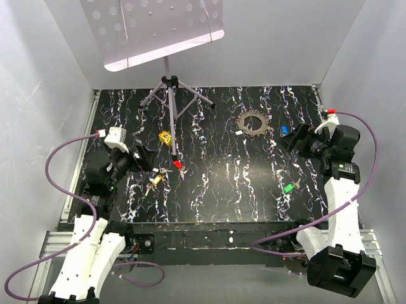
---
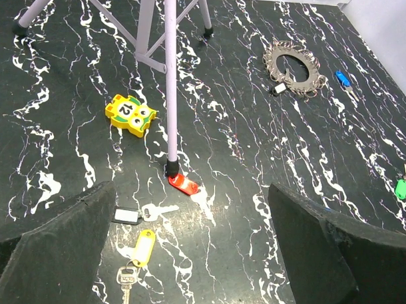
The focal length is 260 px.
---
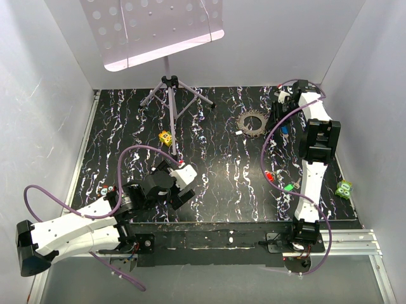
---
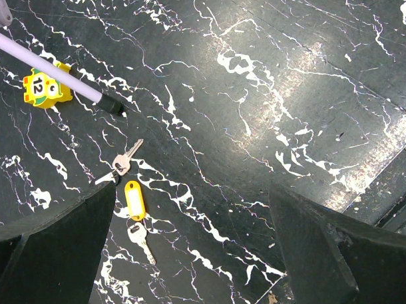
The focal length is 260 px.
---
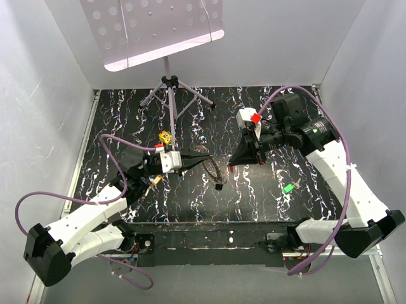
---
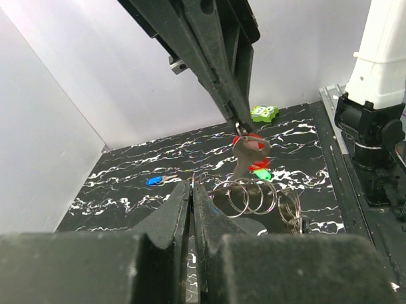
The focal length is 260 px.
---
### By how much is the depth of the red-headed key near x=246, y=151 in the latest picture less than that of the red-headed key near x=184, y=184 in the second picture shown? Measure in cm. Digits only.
21.7

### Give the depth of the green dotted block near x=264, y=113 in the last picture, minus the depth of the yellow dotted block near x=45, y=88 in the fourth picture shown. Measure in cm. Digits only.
36.1

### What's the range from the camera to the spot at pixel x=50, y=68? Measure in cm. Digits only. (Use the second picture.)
42.2

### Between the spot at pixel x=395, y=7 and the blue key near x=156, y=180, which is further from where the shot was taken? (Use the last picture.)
blue key near x=156, y=180

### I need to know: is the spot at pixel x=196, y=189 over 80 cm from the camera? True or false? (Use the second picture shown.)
false

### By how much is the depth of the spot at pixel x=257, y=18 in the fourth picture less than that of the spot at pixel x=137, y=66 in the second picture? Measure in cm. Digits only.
19.4

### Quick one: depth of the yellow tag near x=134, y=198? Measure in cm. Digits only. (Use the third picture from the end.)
31.2

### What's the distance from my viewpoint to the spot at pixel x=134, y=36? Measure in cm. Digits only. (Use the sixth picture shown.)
68.3

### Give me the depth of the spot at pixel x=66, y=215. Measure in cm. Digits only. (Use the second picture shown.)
9.6

